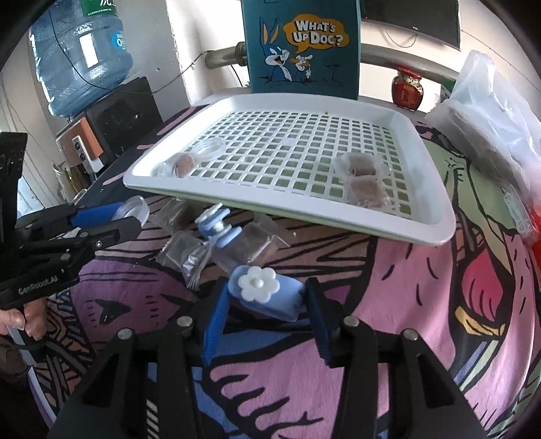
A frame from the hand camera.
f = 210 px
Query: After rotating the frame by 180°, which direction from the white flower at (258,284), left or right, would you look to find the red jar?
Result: left
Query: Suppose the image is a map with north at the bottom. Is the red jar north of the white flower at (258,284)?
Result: no
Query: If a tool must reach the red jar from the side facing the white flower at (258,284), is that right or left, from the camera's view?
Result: left
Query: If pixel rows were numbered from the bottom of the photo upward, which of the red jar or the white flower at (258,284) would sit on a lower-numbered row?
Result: the white flower
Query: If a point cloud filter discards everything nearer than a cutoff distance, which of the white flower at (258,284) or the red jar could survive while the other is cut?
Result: the red jar
